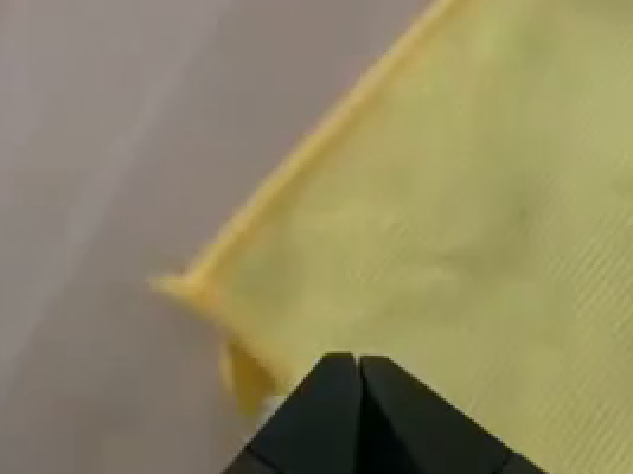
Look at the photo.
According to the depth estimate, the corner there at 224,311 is 179 mm from the camera.
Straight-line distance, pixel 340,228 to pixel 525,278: 46 mm.
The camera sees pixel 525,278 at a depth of 185 mm.
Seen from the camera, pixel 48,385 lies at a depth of 174 mm.
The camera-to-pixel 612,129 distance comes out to 197 mm.
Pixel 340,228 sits 186 mm from the camera.
